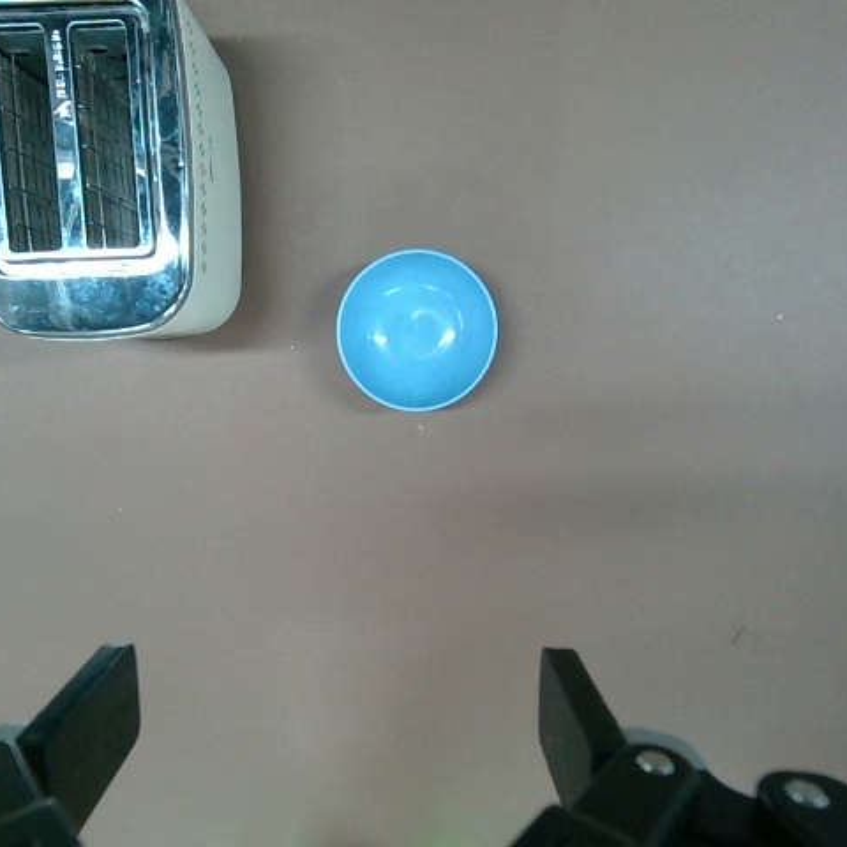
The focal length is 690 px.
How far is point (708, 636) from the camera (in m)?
0.671
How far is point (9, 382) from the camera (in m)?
0.641
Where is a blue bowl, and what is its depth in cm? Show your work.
Position in the image: (417, 318)
Endpoints: (417, 249), (417, 410)
Apparent size = 410 - 249 = 161 px
True size ≈ 14.0 cm
Depth = focal length × true size / apparent size = 690 × 14.0 / 161 = 60.0 cm
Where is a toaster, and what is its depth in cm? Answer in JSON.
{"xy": [90, 106], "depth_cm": 45.8}
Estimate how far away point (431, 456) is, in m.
0.650
